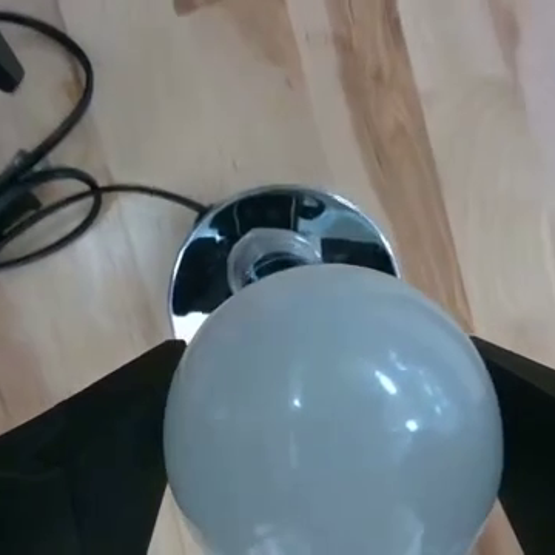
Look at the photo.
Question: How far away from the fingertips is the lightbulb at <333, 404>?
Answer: 37 millimeters.

